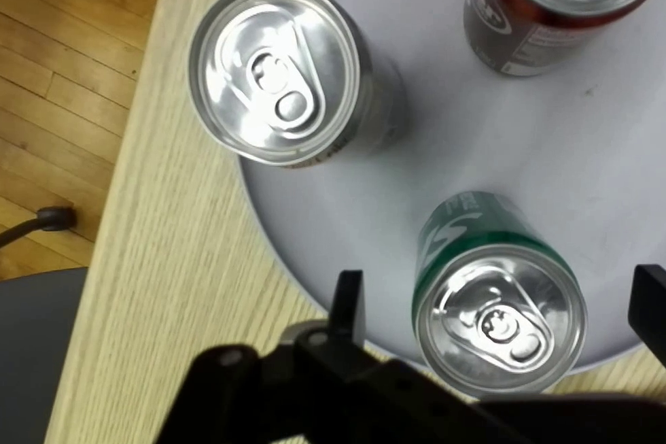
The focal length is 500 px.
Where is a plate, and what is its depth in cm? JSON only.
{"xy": [631, 145], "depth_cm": 24.7}
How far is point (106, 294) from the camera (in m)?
0.280
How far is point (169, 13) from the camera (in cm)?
25.1
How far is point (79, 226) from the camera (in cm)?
101.6
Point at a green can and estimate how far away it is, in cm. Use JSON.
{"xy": [498, 302], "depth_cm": 15.8}
